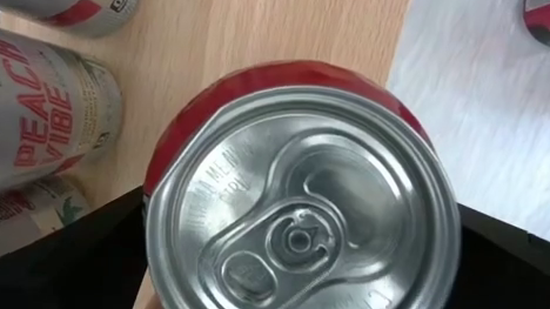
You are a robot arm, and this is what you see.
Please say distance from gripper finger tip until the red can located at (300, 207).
37 mm.

